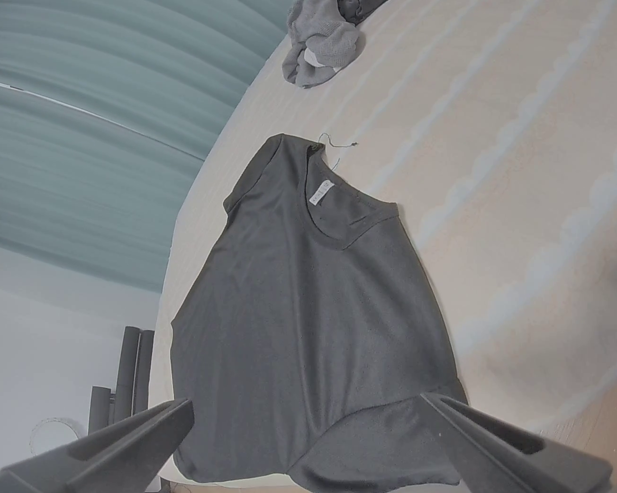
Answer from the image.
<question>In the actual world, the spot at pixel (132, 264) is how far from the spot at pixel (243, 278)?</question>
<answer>My estimate is 227.7 cm.</answer>
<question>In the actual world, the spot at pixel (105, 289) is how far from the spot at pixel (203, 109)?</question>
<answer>My estimate is 197.5 cm.</answer>
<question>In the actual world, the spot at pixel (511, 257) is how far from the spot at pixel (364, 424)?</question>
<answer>My estimate is 14.4 cm.</answer>
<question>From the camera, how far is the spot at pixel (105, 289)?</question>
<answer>Approximately 198.6 cm.</answer>
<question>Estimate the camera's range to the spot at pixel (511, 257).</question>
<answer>Its depth is about 12.1 cm.</answer>
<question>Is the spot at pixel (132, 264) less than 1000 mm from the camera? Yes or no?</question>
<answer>No</answer>
